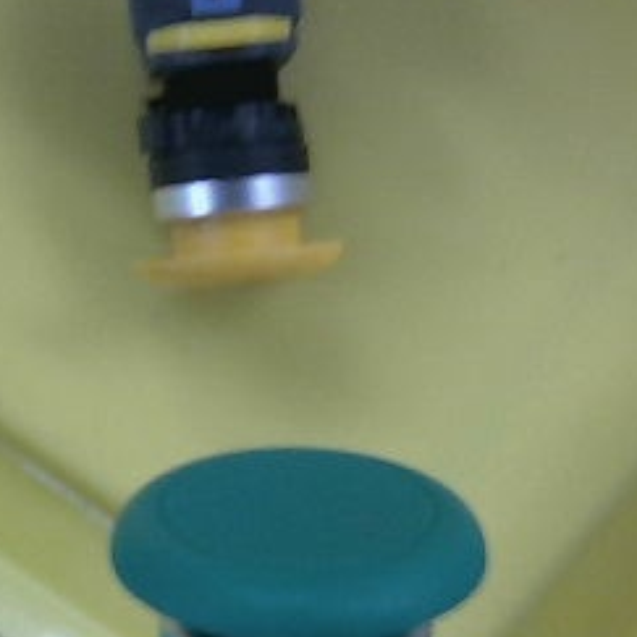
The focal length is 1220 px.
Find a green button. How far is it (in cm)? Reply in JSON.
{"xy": [281, 549], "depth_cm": 12.9}
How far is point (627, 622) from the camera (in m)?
0.237
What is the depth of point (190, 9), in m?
0.197
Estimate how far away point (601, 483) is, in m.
0.255
